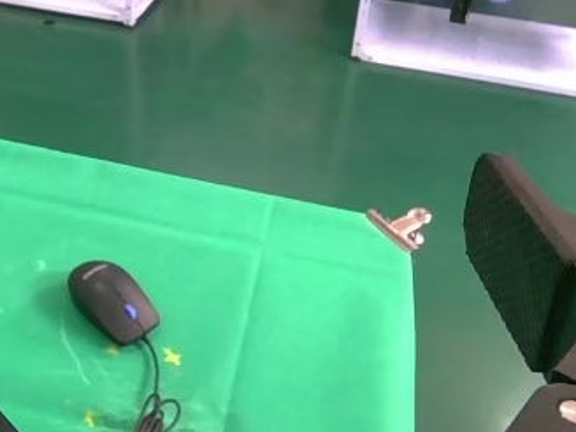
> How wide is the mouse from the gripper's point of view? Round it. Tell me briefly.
Edge to edge, the mouse spans 0.06 m.
